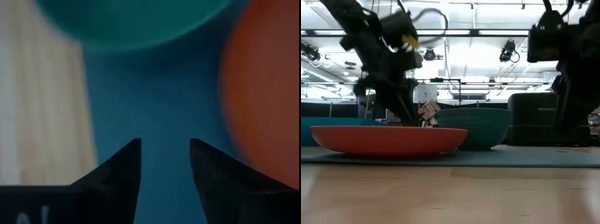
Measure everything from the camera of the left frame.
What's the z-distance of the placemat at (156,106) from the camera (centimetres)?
The placemat at (156,106) sits about 17.1cm away.

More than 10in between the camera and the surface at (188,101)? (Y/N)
N

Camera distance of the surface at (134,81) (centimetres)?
The depth is 17.9cm.

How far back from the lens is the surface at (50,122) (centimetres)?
I'd say 19.0cm.

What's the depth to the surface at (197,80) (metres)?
That's 0.168m.

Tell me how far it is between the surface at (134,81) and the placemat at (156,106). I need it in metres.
~0.030m

